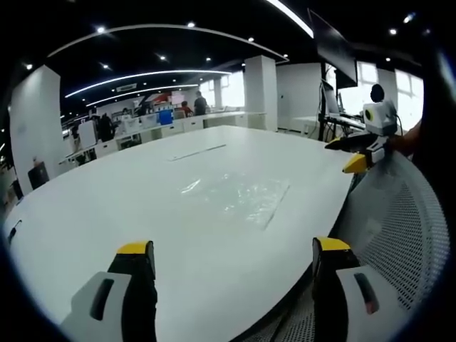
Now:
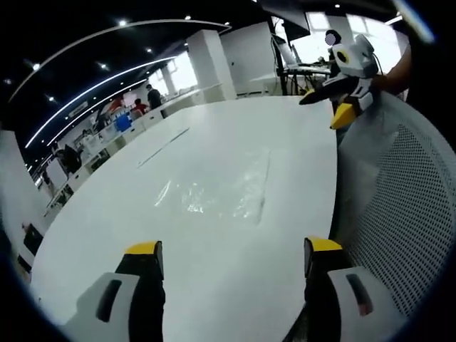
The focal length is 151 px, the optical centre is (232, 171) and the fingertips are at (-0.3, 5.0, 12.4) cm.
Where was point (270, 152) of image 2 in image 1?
[289, 186]
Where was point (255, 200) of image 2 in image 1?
[267, 213]
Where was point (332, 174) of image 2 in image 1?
[334, 212]
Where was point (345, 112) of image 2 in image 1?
[357, 160]
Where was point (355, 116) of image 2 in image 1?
[366, 166]
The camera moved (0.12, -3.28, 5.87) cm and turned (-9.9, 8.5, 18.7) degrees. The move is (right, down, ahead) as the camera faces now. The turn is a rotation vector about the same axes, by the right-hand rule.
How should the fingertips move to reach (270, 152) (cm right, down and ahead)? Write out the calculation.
Same point in image 1: (289, 186)
Lens distortion: small
Without the rotation = (289, 186) rotated by (9.9, -8.5, -18.7) degrees = (263, 145)
Disparity in x = 263 − 270 = -7 px, too small to triangulate
Depth by eye ≈ 34.1 cm
Right of the camera ≈ 8.7 cm
Down from the camera ≈ -4.4 cm
Offset = (right, down, depth) − fingertips = (8.7, -4.4, 34.1) − (-0.3, 5.0, 12.4) = (9.0, -9.4, 21.7) cm
Between the fingers? no
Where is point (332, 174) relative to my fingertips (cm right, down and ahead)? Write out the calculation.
Same point in image 1: (334, 212)
Lens distortion: too large to triangulate
Depth by eye ≈ 23.6 cm
Right of the camera ≈ 18.5 cm
Down from the camera ≈ 0.5 cm
Offset = (right, down, depth) − fingertips = (18.5, 0.5, 23.6) − (-0.3, 5.0, 12.4) = (18.8, -4.5, 11.2) cm
Between the fingers? no
